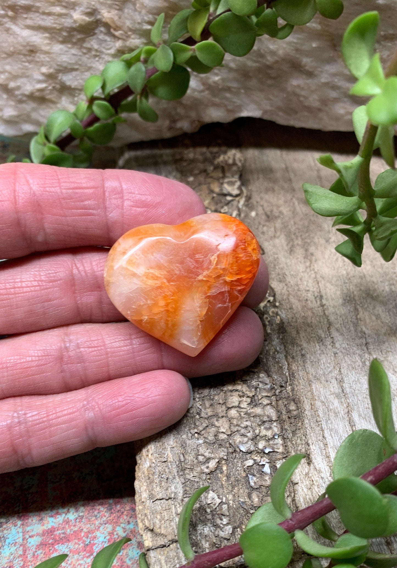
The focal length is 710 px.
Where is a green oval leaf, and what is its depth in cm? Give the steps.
Position in the image: (186, 522)
Edges: (184, 556), (197, 489)
Span in the image = sqrt((197 - 184)^2 + (556 - 489)^2) = 68 px
Actual span: about 1.5 cm
Depth = focal length * actual span / span in the image = 710 * 1.5 / 68 = 15.7 cm
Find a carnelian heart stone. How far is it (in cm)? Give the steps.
Position in the image: (183, 278)
Edges: (112, 301), (259, 250)
Span in the image = sqrt((259 - 112)^2 + (301 - 250)^2) = 156 px
Actual span: about 4.1 cm
Depth = focal length * actual span / span in the image = 710 * 4.1 / 156 = 18.7 cm
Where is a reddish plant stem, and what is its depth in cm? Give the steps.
Position in the image: (112, 102)
Edges: (59, 146), (155, 68)
Span in the image = sqrt((155 - 59)^2 + (146 - 68)^2) = 124 px
Actual span: about 3.7 cm
Depth = focal length * actual span / span in the image = 710 * 3.7 / 124 = 21.2 cm
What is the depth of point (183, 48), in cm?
18.9
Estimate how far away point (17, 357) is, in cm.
19.7
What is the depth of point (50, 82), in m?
0.231
